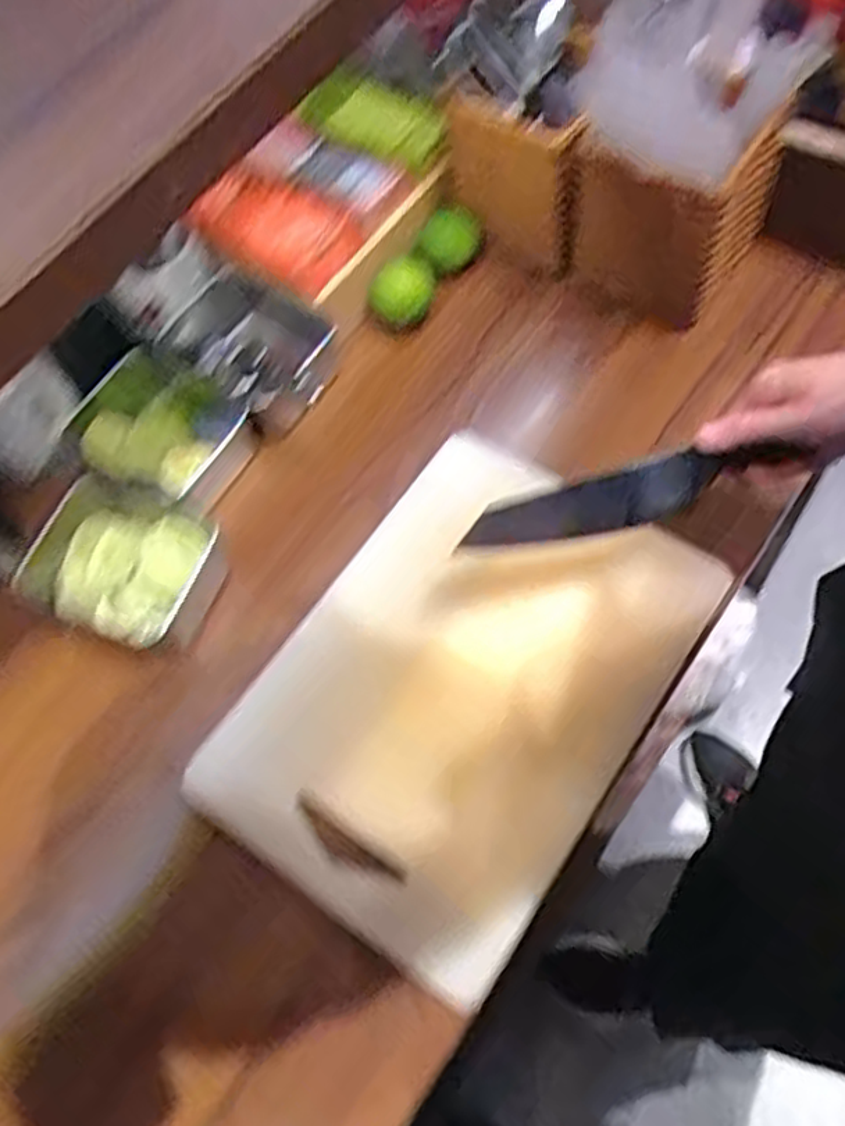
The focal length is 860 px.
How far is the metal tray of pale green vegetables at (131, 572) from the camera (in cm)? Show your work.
Opposite edges: (44, 525), (210, 609)
True size ≈ 14.4 cm
Apparent size = √((210 - 44)² + (609 - 525)²) = 186 px
Depth = focal length · true size / apparent size = 860 · 14.4 / 186 = 66.6 cm
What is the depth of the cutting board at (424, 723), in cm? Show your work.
Opposite edges: (553, 477), (303, 895)
True size ≈ 34.9 cm
Apparent size = √((553 - 303)² + (895 - 477)²) = 487 px
Depth = focal length · true size / apparent size = 860 · 34.9 / 487 = 61.6 cm
